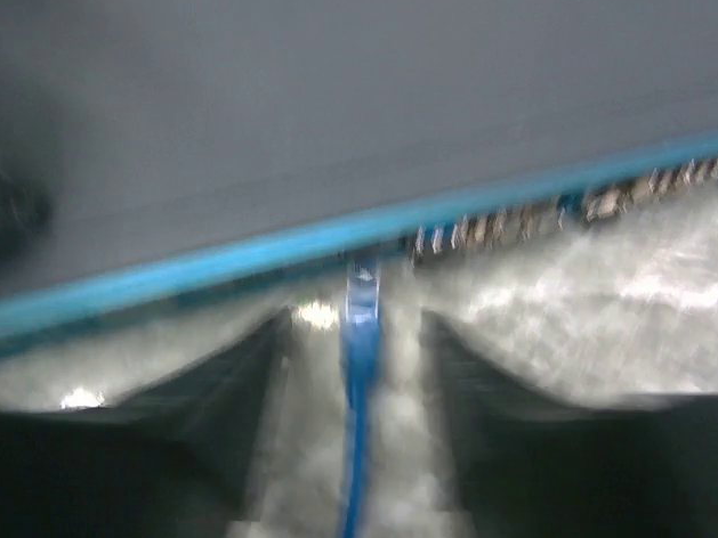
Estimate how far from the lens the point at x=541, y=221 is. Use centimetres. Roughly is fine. Looks like 15 centimetres.
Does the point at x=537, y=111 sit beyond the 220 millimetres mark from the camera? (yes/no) no
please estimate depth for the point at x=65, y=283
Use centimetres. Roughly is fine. It's roughly 12 centimetres from the lens.
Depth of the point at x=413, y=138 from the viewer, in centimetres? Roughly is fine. 14 centimetres or so.
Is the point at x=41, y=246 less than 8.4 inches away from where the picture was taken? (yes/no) yes
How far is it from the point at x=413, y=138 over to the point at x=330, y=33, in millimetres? Somewhere around 47 millimetres.
